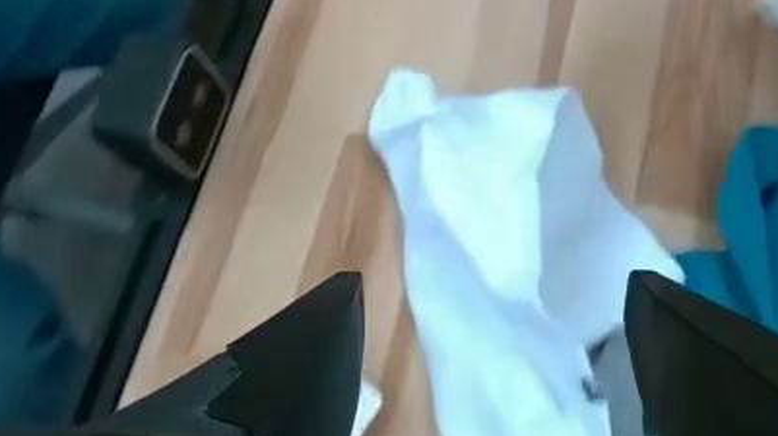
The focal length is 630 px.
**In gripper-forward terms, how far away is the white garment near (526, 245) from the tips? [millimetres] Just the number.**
100

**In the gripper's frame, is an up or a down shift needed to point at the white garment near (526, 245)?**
down

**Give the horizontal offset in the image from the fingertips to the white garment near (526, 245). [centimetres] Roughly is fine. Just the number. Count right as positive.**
+2

